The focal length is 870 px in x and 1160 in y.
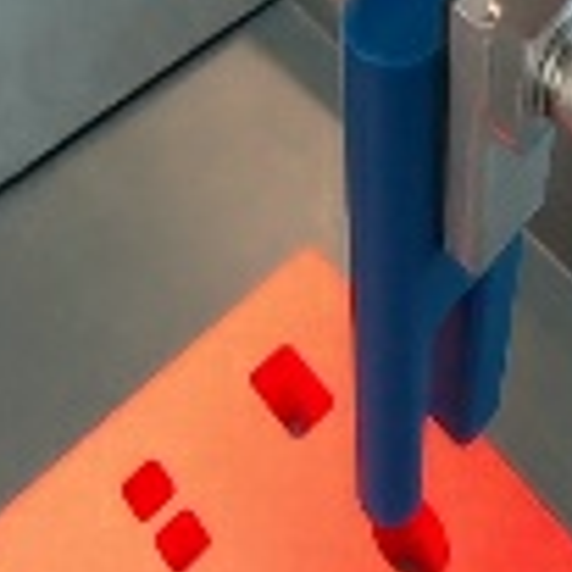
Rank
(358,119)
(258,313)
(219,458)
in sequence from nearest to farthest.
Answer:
1. (358,119)
2. (219,458)
3. (258,313)

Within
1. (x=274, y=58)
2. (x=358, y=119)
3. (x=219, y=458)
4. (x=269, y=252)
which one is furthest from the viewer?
(x=274, y=58)

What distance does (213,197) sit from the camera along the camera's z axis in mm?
521

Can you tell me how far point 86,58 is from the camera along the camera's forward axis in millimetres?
554

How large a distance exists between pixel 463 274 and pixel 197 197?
37.9 cm

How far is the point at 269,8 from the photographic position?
1.986ft

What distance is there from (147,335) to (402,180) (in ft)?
1.170

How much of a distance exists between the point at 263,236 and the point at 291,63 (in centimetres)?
11.4

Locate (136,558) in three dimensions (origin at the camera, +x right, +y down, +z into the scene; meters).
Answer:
(-0.060, 0.083, 0.357)

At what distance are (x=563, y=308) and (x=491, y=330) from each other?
304mm

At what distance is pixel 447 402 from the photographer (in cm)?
19.5

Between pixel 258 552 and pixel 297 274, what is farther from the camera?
pixel 297 274

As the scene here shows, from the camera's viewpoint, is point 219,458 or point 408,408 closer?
point 408,408

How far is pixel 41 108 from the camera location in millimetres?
543

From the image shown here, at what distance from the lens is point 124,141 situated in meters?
0.548

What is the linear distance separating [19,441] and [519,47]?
38.5 cm

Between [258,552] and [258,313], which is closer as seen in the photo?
[258,552]

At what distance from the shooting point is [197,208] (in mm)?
518

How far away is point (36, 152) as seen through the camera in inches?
21.27

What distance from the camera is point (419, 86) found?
0.121m

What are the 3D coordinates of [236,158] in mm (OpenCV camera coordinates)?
(-29, -57, 535)

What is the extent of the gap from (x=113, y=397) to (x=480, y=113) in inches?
14.24

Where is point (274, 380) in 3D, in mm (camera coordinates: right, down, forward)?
(-4, 33, 409)
